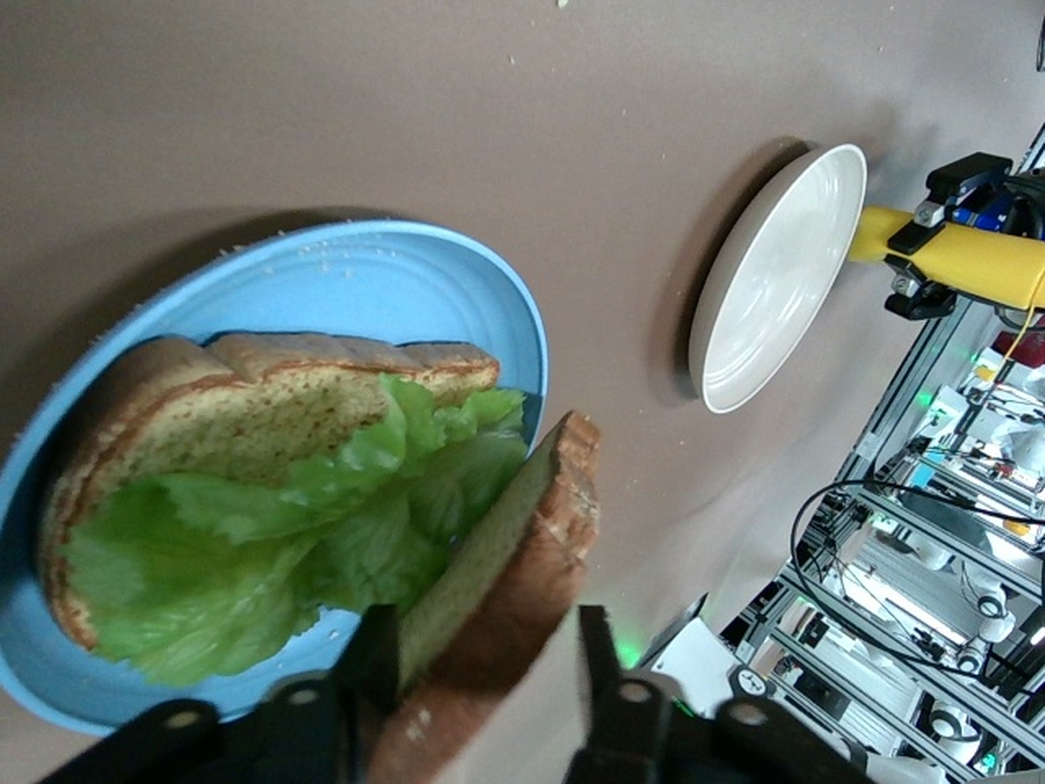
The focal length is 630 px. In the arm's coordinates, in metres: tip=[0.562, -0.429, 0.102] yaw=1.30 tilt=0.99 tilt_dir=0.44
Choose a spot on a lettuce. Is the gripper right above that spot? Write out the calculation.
Lettuce: at (312, 539)
Going straight down, the gripper lands at: (420, 570)
Offset right in the picture ~ -0.015 m
Offset up in the picture ~ -0.005 m, ignoring height (the point only appears above the landing spot because of the viewpoint)
Picture right, in the arm's axes = (cos(yaw), sin(yaw)) = (cos(1.30), sin(1.30)) = (0.267, 0.964)
Picture up, in the arm's axes = (-sin(yaw), cos(yaw)) = (-0.964, 0.267)
Move = offset right * picture right + offset up * picture up = -0.015 * (0.267, 0.964) + (-0.005) * (-0.964, 0.267) = (0.001, -0.016) m
Goal = tip + move = (0.562, -0.429) + (0.001, -0.016) = (0.563, -0.445) m
Length of the move = sqrt(0.001**2 + (-0.016)**2) = 0.016 m
Lined up (within 0.02 m)? 0.016 < 0.02, so yes
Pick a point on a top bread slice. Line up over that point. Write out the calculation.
Top bread slice: at (498, 564)
Going straight down, the gripper lands at: (420, 570)
Offset right in the picture ~ 0.002 m
Offset up in the picture ~ 0.039 m
Picture right, in the arm's axes = (cos(yaw), sin(yaw)) = (cos(1.30), sin(1.30)) = (0.267, 0.964)
Picture up, in the arm's axes = (-sin(yaw), cos(yaw)) = (-0.964, 0.267)
Move = offset right * picture right + offset up * picture up = 0.002 * (0.267, 0.964) + 0.039 * (-0.964, 0.267) = (-0.037, 0.012) m
Goal = tip + move = (0.562, -0.429) + (-0.037, 0.012) = (0.525, -0.417) m
Length of the move = sqrt((-0.037)**2 + 0.012**2) = 0.039 m
Lined up before the move (within 0.02 m)? 0.039 >= 0.02, so no
